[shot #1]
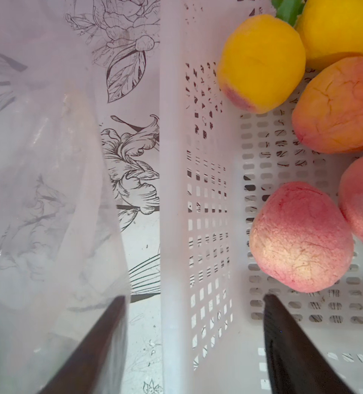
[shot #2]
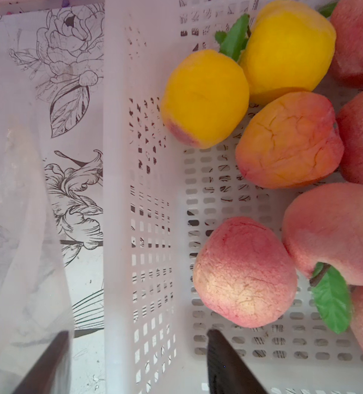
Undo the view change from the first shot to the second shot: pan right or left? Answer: left
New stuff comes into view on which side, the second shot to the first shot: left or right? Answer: left
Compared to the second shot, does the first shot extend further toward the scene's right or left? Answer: left
